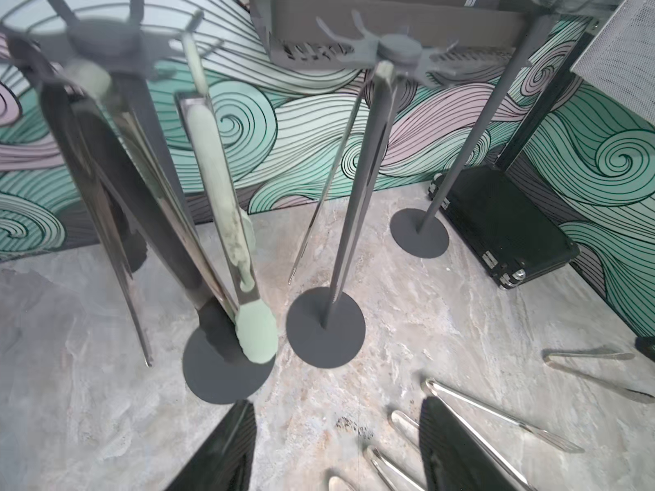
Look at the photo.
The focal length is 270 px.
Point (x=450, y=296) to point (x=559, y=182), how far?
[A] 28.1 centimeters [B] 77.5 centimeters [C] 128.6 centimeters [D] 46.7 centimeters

[D] 46.7 centimeters

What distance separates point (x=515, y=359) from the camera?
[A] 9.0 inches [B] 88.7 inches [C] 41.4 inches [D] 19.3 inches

[D] 19.3 inches

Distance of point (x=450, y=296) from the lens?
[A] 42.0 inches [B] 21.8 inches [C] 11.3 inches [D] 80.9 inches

[B] 21.8 inches

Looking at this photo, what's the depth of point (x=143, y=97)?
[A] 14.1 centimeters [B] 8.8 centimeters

[A] 14.1 centimeters

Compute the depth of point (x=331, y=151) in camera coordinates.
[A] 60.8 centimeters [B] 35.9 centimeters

[A] 60.8 centimeters

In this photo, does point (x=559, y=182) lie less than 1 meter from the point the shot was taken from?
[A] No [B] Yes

[B] Yes

